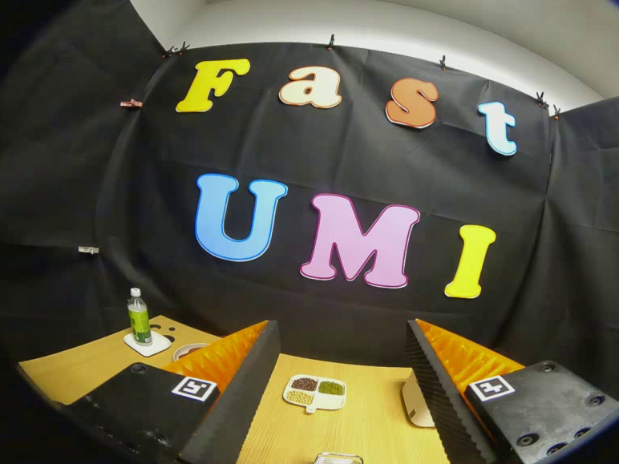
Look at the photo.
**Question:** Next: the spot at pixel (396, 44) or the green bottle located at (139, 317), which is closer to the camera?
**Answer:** The green bottle located at (139, 317).

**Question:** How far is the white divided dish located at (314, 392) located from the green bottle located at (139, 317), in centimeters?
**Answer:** Approx. 55.8 cm.

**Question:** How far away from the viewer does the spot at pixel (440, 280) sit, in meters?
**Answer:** Approx. 0.805 m.

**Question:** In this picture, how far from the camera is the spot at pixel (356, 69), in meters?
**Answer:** Approx. 0.792 m.

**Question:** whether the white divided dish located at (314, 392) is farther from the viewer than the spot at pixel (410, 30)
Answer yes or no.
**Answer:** No.

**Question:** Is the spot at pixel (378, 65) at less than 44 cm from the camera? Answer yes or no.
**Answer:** No.

